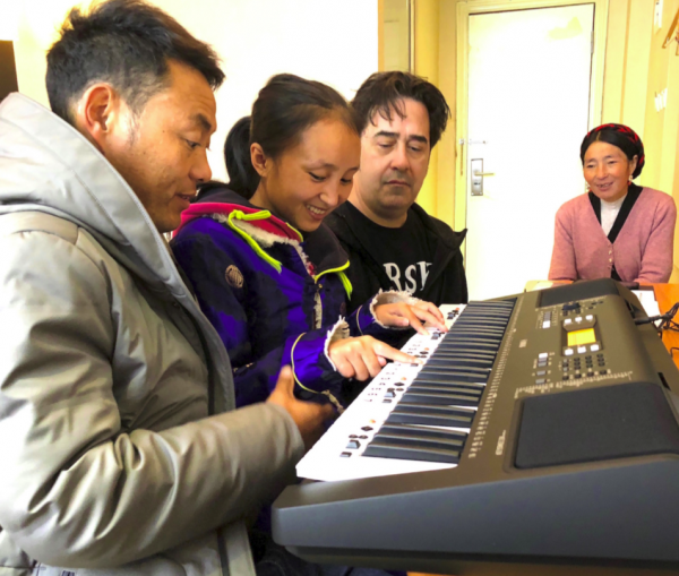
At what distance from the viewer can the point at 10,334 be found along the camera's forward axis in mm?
459

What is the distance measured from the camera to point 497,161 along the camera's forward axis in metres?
4.16

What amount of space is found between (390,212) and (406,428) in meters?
1.06

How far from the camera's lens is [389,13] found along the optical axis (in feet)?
9.71

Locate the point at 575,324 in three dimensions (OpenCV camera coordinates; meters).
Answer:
(0.32, 0.05, 0.76)

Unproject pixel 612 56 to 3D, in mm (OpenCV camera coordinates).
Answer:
(1859, -1578, 3812)

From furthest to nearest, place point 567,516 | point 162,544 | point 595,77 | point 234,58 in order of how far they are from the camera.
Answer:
point 595,77
point 234,58
point 162,544
point 567,516

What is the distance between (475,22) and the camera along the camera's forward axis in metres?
4.05

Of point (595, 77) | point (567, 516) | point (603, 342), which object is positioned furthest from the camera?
point (595, 77)

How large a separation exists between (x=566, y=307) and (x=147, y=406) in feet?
2.05

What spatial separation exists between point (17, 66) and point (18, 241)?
1.72 metres

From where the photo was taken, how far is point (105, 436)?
499mm

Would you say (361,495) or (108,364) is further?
(108,364)

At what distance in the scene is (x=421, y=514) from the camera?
438mm

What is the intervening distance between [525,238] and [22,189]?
4050 mm

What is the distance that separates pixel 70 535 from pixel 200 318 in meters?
0.26

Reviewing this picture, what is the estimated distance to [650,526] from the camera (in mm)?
396

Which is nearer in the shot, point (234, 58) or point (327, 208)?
point (327, 208)

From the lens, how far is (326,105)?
1.03 metres

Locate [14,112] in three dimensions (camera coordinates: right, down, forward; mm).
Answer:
(-351, -189, 605)

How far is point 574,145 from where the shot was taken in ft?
13.1

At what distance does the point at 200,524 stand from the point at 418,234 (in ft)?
3.86

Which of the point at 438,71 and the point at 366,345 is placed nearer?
the point at 366,345
